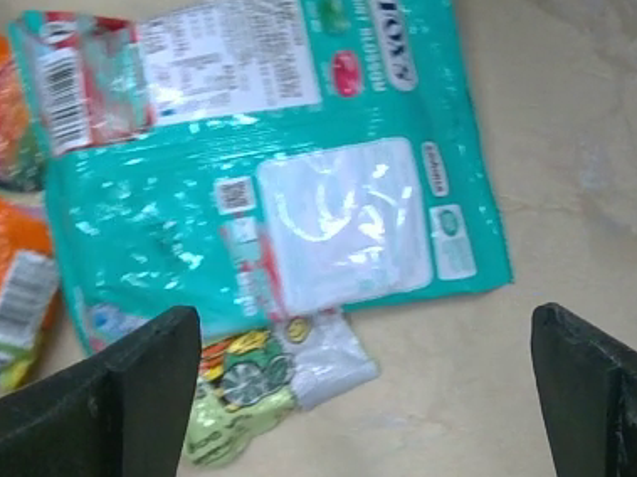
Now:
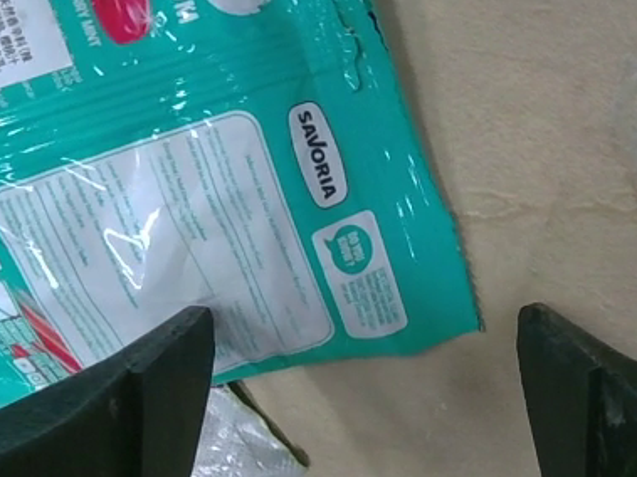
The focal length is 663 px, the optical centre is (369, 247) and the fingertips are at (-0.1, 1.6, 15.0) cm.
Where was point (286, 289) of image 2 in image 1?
[410, 243]
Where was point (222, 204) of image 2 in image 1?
[386, 186]
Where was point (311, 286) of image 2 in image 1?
[424, 242]
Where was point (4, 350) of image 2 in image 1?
[236, 264]
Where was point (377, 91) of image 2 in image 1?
[466, 141]
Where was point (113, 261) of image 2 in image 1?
[318, 212]
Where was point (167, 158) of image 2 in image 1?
[361, 157]
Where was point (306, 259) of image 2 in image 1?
[424, 225]
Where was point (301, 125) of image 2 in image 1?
[427, 151]
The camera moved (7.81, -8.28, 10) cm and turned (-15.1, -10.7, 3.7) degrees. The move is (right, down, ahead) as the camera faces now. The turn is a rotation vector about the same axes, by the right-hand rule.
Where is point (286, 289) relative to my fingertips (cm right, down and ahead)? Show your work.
Same point in image 1: (410, 243)
Lens distortion: small
Without the rotation = (410, 243) rotated by (15.1, 10.7, -3.7) degrees = (536, 53)
Parallax in x = 536 - 286 = 250 px
Pixels from centre = 536 - 369 = 167 px
Depth = (focal length × move right - pixels from centre × move ahead) / parallax = (663 × 7.81 - 167 × 10) / 250 = (5178.03 - 1670) / 250 = 3508.03 / 250 = 14.0 cm
Right of the camera = (x - centre x) × depth / focal length = (286 - 369) × 14.0 / 663 = -1.8 cm
Down from the camera = (y - centre y) × depth / focal length = (289 - 247) × 14.0 / 663 = 0.9 cm
Offset = (right, down, depth) - fingertips = (-1.8, 0.9, 14.0) - (-0.1, 1.6, 15.0) = (-1.7, -0.7, -1.0) cm
Would the fingertips close on that exact spot? maybe
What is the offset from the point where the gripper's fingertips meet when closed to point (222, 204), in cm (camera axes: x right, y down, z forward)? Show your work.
Same point in image 1: (386, 186)
Lens distortion: small
Without the rotation = (386, 186) rotated by (15.1, 10.7, -3.7) degrees = (507, -8)
Parallax in x = 507 - 222 = 285 px
Pixels from centre = 507 - 369 = 138 px
Depth = (focal length × move right - pixels from centre × move ahead) / parallax = (663 × 7.81 - 138 × 10) / 285 = (5178.03 - 1380) / 285 = 3798.03 / 285 = 13.3 cm
Right of the camera = (x - centre x) × depth / focal length = (222 - 369) × 13.3 / 663 = -2.9 cm
Down from the camera = (y - centre y) × depth / focal length = (204 - 247) × 13.3 / 663 = -0.9 cm
Offset = (right, down, depth) - fingertips = (-2.9, -0.9, 13.3) - (-0.1, 1.6, 15.0) = (-2.8, -2.5, -1.7) cm
Would the fingertips close on that exact spot? no
